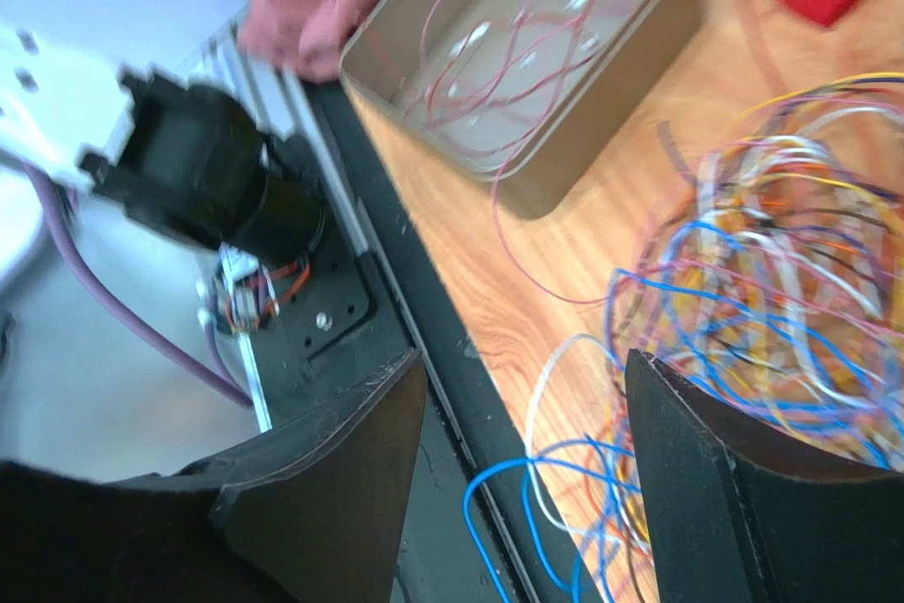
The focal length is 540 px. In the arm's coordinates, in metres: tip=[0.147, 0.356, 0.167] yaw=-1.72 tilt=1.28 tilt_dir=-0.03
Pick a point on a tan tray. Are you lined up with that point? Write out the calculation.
Tan tray: pixel (637, 32)
Spot straight below the gripper: (637, 432)
Offset right in the picture ~ 0.030 m
Offset up in the picture ~ 0.206 m
Picture right, in the arm's axes = (cos(yaw), sin(yaw)) = (cos(-1.72), sin(-1.72)) = (-0.149, -0.989)
Picture up, in the arm's axes = (-sin(yaw), cos(yaw)) = (0.989, -0.149)
Move = offset right * picture right + offset up * picture up = 0.030 * (-0.149, -0.989) + 0.206 * (0.989, -0.149) = (0.199, -0.060) m
New position = tip + move = (0.147, 0.356) + (0.199, -0.060) = (0.346, 0.296) m
Length of the move = sqrt(0.199**2 + (-0.060)**2) = 0.208 m
Lined up (within 0.02 m)? 0.208 >= 0.02, so no
